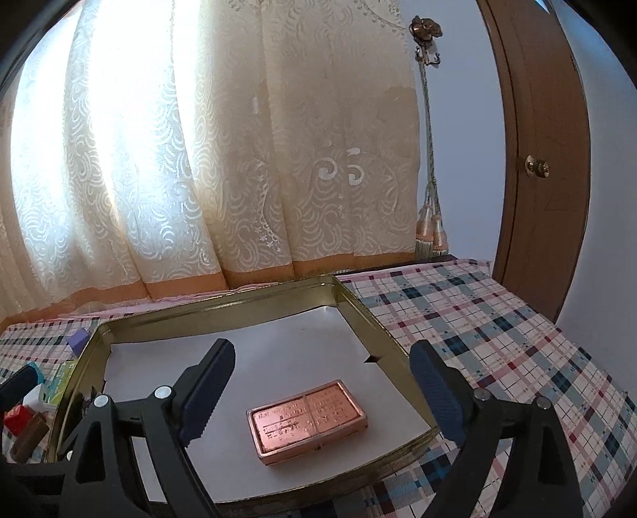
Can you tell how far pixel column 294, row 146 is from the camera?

The camera is 27.3 cm from pixel column 294, row 146.

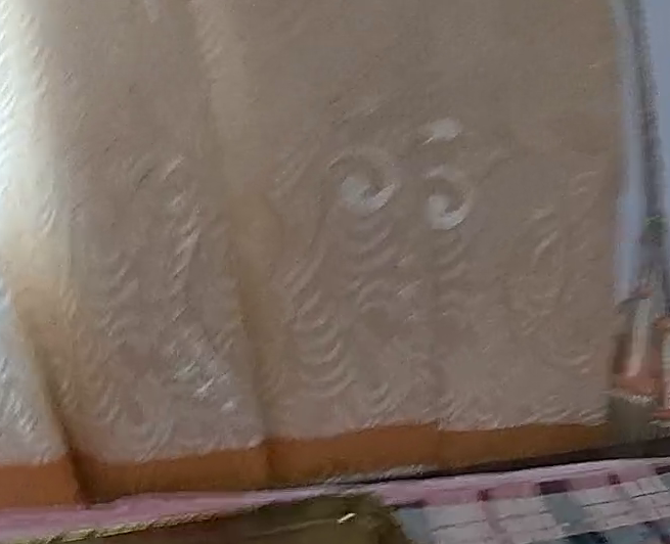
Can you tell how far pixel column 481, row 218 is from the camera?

The camera is 30.4 cm from pixel column 481, row 218.

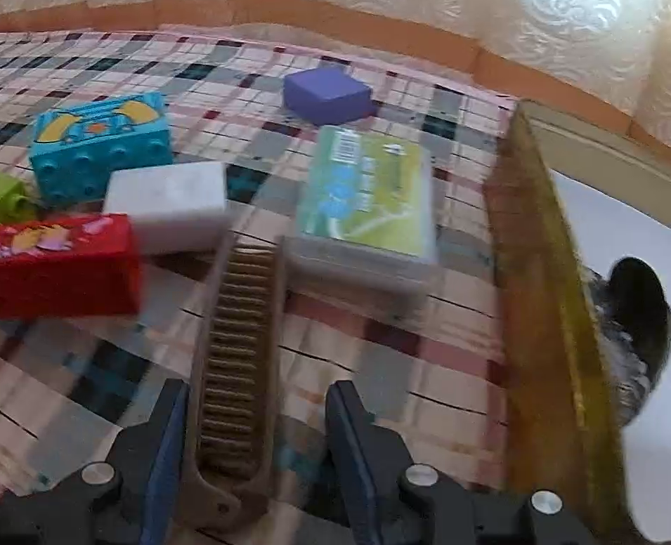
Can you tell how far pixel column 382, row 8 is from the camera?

The camera is 28.6 cm from pixel column 382, row 8.

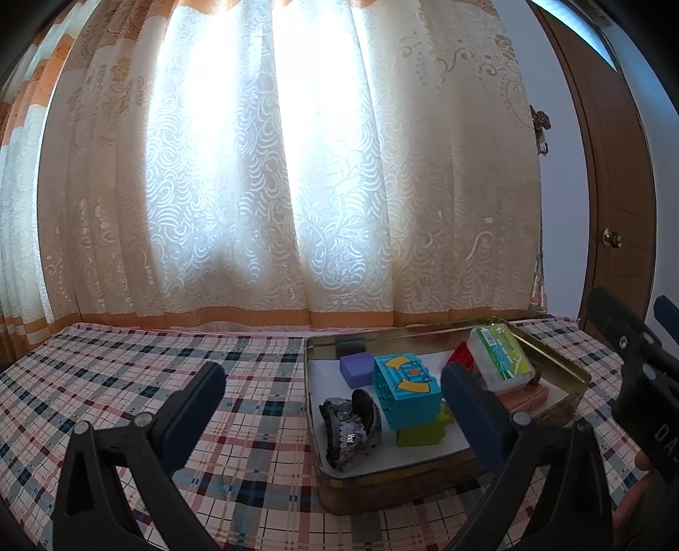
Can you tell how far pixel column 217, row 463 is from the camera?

The camera is 16.9 cm from pixel column 217, row 463.

